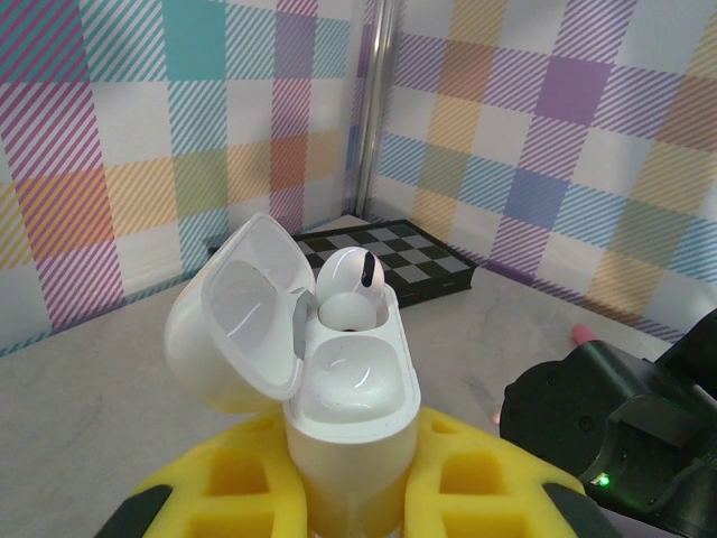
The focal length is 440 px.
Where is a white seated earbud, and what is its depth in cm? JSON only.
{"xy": [350, 283], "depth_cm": 8.9}
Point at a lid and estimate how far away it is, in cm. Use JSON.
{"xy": [238, 319], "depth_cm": 6.4}
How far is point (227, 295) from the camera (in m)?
0.066
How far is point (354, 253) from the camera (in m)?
0.093
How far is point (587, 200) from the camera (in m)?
0.706
